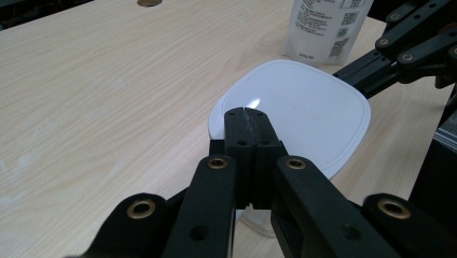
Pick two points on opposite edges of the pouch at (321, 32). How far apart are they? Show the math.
True span: about 9.0 cm
Edge pixels: (288, 32), (358, 32)
Span in pixels = 358 - 288 = 70 px
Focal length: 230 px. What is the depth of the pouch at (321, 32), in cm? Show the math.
Depth = focal length * true span / span in pixels = 230 * 9.0 / 70 = 29.6 cm
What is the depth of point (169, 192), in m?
0.218
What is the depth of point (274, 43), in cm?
38.2
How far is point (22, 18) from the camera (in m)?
1.376
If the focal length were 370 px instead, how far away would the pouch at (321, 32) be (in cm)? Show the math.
Depth = focal length * true span / span in pixels = 370 * 9.0 / 70 = 47.6 cm
